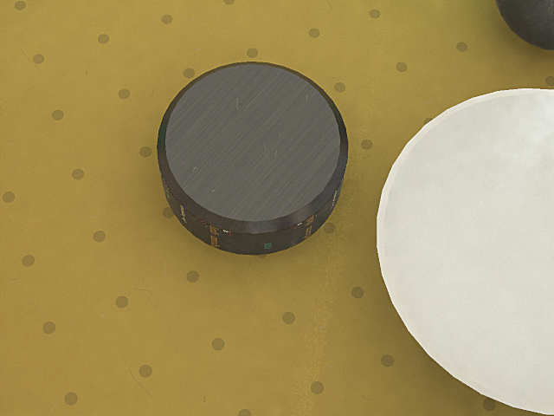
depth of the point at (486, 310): 17 inches
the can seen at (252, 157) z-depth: 17 inches
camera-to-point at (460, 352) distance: 16 inches
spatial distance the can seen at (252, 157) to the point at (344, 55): 4 inches
